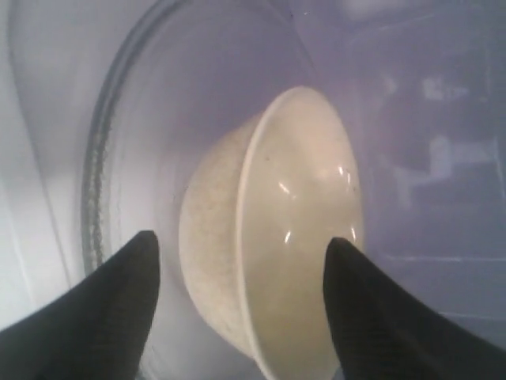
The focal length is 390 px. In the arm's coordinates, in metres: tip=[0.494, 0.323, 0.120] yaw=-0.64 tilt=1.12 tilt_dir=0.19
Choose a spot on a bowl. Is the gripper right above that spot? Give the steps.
Bowl: pixel (271, 193)
Going straight down, the gripper lands at: (227, 278)
Error right in the image ~ 0.054 m
Error up in the image ~ 0.046 m
Image right, in the arm's axes = (cos(yaw), sin(yaw)) = (cos(-0.64), sin(-0.64)) = (0.802, -0.597)
Image up, in the arm's axes = (-sin(yaw), cos(yaw)) = (0.597, 0.802)
Move = error right * image right + error up * image up = 0.054 * (0.802, -0.597) + 0.046 * (0.597, 0.802) = (0.071, 0.005) m
Goal = tip + move = (0.494, 0.323) + (0.071, 0.005) = (0.565, 0.328) m
Distance to move = sqrt(0.071**2 + 0.005**2) = 0.071 m
Lined up (within 0.02 m)? 0.071 >= 0.02, so no
